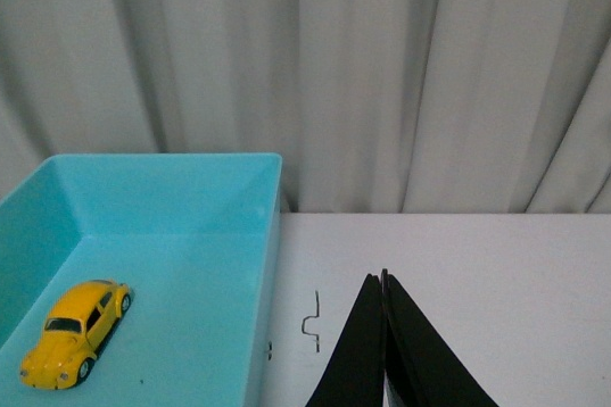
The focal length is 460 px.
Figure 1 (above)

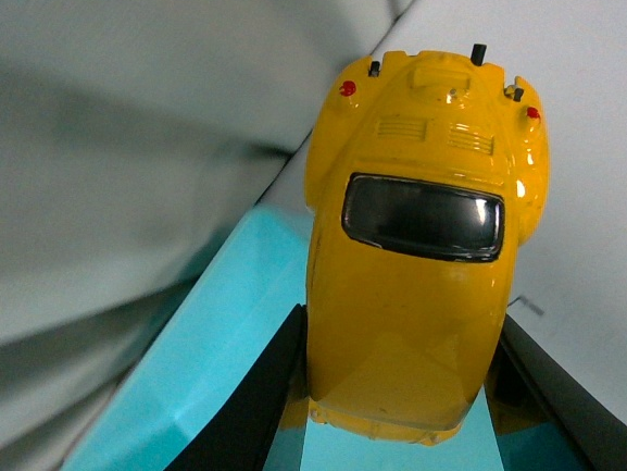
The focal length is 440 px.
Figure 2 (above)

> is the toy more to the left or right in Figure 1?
left
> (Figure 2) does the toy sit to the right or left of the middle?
right
